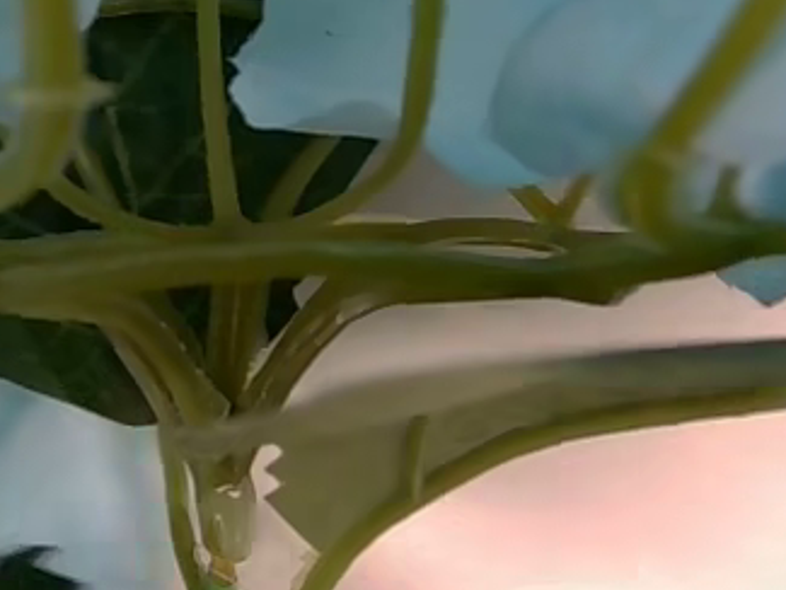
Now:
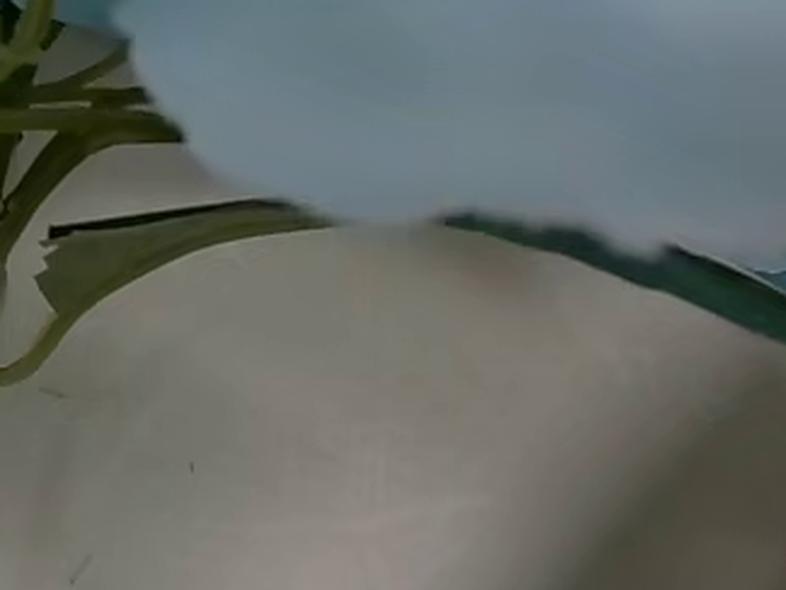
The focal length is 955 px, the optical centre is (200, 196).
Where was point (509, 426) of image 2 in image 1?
out of view
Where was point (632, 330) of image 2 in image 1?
out of view
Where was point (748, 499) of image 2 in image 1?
out of view
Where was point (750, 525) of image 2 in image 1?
out of view
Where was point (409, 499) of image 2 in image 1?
out of view
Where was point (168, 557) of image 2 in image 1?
out of view
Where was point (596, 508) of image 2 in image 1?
out of view
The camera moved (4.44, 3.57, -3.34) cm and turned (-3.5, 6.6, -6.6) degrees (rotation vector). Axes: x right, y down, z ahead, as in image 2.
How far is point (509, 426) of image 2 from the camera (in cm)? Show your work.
In image 1: out of view, so can't triangulate
Depth: about 14.4 cm
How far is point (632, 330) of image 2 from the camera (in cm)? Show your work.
In image 1: out of view, so can't triangulate
Depth: about 13.7 cm
